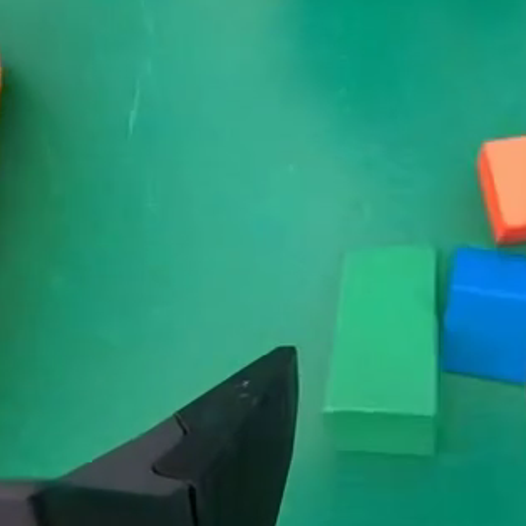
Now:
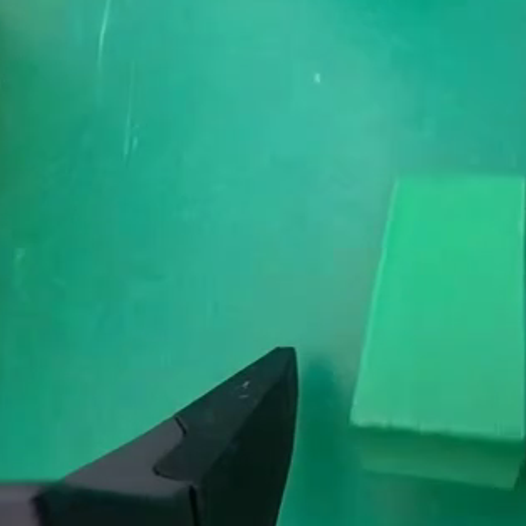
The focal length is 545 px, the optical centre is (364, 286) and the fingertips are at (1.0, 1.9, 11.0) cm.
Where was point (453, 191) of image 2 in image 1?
[383, 258]
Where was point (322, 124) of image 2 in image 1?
[294, 202]
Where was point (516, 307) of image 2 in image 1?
[430, 333]
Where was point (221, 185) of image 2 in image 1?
[217, 240]
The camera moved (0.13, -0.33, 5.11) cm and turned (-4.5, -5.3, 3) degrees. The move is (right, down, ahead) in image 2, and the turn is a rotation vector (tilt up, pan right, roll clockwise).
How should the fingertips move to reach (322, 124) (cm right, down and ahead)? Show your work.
In image 1: (294, 202)
Lens distortion: small
Without the rotation = (294, 202) rotated by (4.5, 5.3, -3) degrees = (339, 161)
Parallax in y = 161 − 124 = 37 px
Pixels from centre = 161 − 286 = -125 px
Depth = (focal length × move down − pixels from centre × move ahead) / parallax = (545 × (-0.33) − (-125) × 5.11) / 37 = (-179.85 − (-638.75)) / 37 = 458.9 / 37 = 12.4 cm
Right of the camera = (x − centre x) × depth / focal length = (322 − 364) × 12.4 / 545 = -1.0 cm
Down from the camera = (y − centre y) × depth / focal length = (124 − 286) × 12.4 / 545 = -3.7 cm
Offset = (right, down, depth) − fingertips = (-1.0, -3.7, 12.4) − (1.0, 1.9, 11.0) = (-2.0, -5.6, 1.4) cm
Between the fingers? no
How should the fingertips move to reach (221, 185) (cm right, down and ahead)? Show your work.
In image 1: (217, 240)
Lens distortion: small
Without the rotation = (217, 240) rotated by (4.5, 5.3, -3) degrees = (266, 204)
Parallax in x = 266 − 221 = 45 px
Pixels from centre = 266 − 364 = -98 px
Depth = (focal length × move right − pixels from centre × move ahead) / parallax = (545 × 0.13 − (-98) × 5.11) / 45 = (70.85 − (-500.78)) / 45 = 571.63 / 45 = 12.7 cm
Right of the camera = (x − centre x) × depth / focal length = (221 − 364) × 12.7 / 545 = -3.3 cm
Down from the camera = (y − centre y) × depth / focal length = (185 − 286) × 12.7 / 545 = -2.4 cm
Offset = (right, down, depth) − fingertips = (-3.3, -2.4, 12.7) − (1.0, 1.9, 11.0) = (-4.3, -4.3, 1.7) cm
Between the fingers? no
